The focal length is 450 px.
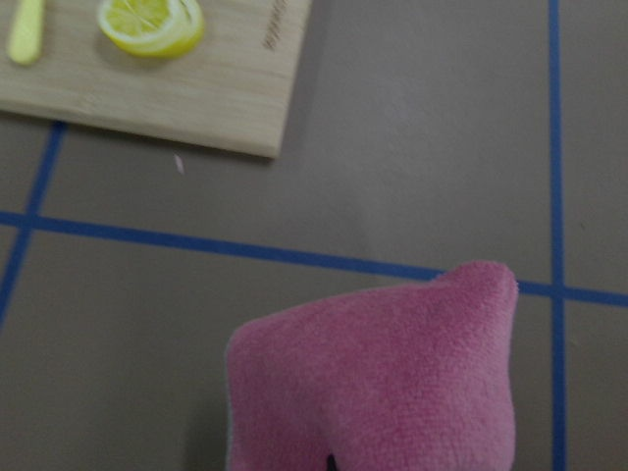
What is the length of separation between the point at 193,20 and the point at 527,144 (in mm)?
287

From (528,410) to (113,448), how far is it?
0.281 meters

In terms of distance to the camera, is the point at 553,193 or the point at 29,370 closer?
the point at 29,370

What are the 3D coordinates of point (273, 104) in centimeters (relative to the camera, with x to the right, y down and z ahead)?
(-3.2, -10.0, 35.0)

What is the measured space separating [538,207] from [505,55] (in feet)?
0.468

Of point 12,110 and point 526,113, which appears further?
point 526,113

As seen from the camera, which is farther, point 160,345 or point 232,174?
point 232,174

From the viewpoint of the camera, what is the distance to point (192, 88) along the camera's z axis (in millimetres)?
347

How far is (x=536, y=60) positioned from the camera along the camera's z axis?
1.322 ft

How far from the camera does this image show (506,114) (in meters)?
0.384

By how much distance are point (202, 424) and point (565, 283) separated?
0.932 ft

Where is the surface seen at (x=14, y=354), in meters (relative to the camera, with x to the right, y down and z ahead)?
(-0.199, 0.080, 0.299)

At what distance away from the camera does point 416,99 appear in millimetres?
380

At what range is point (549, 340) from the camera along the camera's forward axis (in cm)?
33.4

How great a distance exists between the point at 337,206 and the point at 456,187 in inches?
3.85

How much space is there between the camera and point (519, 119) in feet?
1.259

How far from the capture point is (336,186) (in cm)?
35.1

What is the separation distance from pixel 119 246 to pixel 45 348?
3.21 inches

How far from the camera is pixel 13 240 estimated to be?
0.318 m

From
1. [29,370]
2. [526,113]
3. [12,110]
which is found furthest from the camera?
[526,113]

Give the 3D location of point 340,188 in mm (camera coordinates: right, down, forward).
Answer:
(20, -35, 352)

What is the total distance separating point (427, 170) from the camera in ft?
1.190

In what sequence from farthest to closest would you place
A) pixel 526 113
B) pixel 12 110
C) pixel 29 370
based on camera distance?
pixel 526 113 → pixel 12 110 → pixel 29 370
